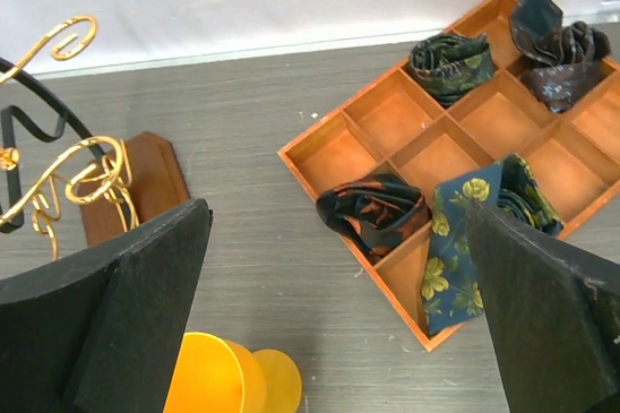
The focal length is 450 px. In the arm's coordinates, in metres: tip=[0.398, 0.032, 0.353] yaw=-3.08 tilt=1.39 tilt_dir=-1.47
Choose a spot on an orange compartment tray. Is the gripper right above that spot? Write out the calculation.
Orange compartment tray: at (327, 152)
Where the gripper would land: (403, 338)
Error right in the picture ≈ -0.077 m
Error up in the picture ≈ 0.212 m
Picture right, in the arm's axes = (cos(yaw), sin(yaw)) = (cos(-3.08), sin(-3.08)) = (-0.998, -0.062)
Picture up, in the arm's axes = (-sin(yaw), cos(yaw)) = (0.062, -0.998)
Move = error right × picture right + error up × picture up = -0.077 × (-0.998, -0.062) + 0.212 × (0.062, -0.998) = (0.090, -0.207) m
Target = tip + move = (0.398, 0.032) + (0.090, -0.207) = (0.488, -0.175) m
Distance to move = √(0.090² + (-0.207)²) = 0.226 m
Lined up (within 0.02 m)? 0.226 ≥ 0.02, so no
